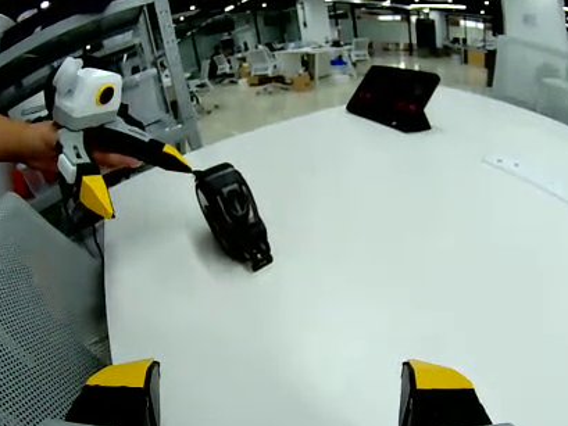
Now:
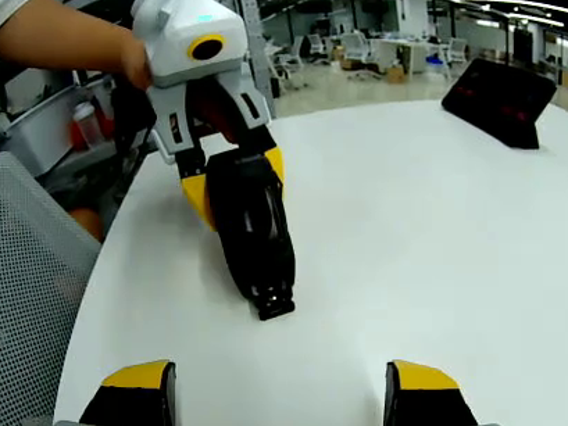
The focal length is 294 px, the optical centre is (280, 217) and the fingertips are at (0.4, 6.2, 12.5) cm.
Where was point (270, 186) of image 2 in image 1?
[243, 185]
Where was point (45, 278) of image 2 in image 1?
[61, 294]
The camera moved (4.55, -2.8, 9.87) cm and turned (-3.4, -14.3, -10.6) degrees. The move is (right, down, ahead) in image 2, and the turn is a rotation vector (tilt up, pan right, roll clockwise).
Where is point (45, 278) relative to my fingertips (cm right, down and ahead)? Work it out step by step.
Match in image 1: (61, 294)
Lens distortion: too large to triangulate
Estimated depth ≈ 20.0 cm
Right of the camera ≈ -21.4 cm
Down from the camera ≈ 5.5 cm
Offset = (right, down, depth) − fingertips = (-21.4, 5.5, 20.0) − (0.4, 6.2, 12.5) = (-21.8, -0.7, 7.5) cm
Between the fingers? no
